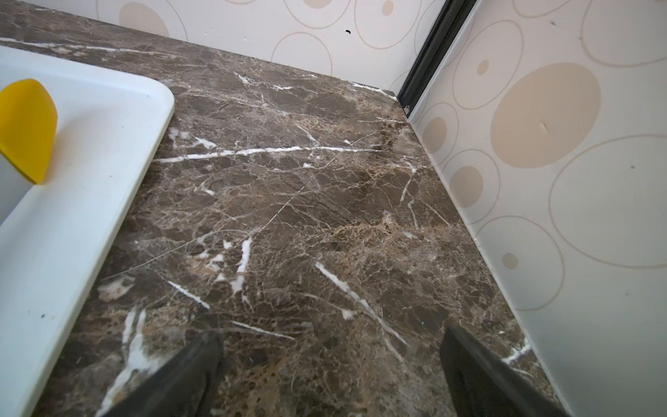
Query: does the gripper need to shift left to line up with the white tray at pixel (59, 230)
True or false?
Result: true
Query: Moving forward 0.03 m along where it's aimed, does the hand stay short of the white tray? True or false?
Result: true
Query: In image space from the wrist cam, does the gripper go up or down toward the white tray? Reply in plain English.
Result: Up, as the camera sees it.
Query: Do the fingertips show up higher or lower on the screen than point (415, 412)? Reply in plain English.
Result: The fingertips are higher in the shot.
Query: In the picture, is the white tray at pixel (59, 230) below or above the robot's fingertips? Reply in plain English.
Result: In the picture, the white tray at pixel (59, 230) is above the robot's fingertips.
